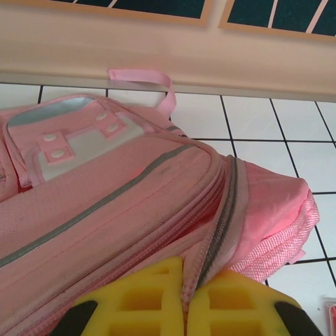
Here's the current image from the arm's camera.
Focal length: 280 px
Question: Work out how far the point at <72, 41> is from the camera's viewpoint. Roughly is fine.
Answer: Maybe 43cm.

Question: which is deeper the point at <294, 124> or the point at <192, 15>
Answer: It would be the point at <294, 124>.

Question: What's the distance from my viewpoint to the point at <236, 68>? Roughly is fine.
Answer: The depth is 50cm.

